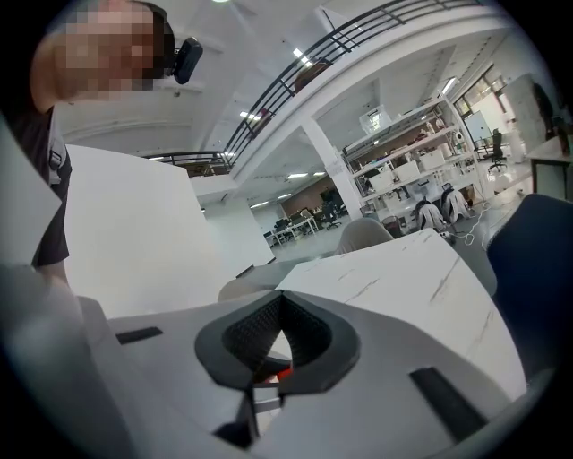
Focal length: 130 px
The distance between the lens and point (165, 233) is 3.0 ft.
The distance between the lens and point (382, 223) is 5.6 ft.
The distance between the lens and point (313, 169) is 17.5 ft.
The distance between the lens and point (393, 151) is 5.1 ft.
